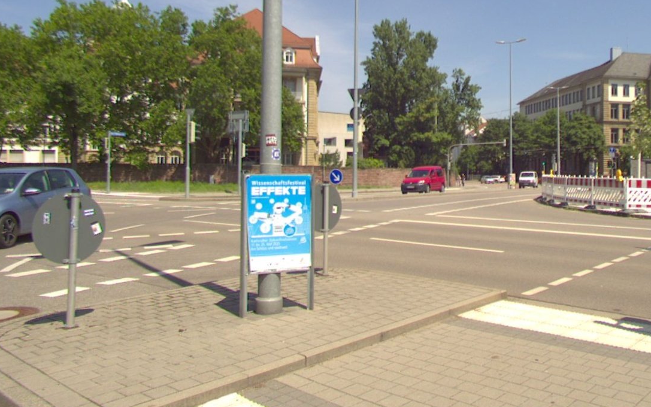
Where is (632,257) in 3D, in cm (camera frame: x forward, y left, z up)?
(899, -487, -85)

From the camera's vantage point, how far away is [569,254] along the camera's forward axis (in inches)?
372

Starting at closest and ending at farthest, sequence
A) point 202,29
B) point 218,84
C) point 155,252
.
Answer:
point 155,252 < point 218,84 < point 202,29

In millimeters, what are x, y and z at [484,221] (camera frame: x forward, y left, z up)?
(15510, -4205, -471)

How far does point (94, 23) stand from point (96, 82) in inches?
541

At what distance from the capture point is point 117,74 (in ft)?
205

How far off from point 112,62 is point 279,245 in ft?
181

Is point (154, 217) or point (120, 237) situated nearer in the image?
point (120, 237)

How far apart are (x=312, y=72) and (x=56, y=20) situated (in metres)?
30.2

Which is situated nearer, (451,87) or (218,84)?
(218,84)

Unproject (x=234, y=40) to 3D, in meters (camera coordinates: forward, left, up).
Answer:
(63.55, 9.37, 16.61)

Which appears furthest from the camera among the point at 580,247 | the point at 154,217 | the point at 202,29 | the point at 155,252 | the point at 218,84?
the point at 202,29

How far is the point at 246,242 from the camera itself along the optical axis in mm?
12216

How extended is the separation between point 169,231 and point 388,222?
523 cm

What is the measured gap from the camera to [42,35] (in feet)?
204

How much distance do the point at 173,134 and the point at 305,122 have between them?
22.7 meters

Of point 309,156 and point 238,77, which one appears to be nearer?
point 238,77

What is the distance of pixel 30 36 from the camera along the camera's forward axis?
2462 inches

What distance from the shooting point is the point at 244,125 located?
38.7m

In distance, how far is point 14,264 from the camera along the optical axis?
1022 cm

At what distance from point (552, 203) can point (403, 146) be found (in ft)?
172

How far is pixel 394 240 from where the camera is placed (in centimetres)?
1186

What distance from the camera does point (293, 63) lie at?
80.2 meters
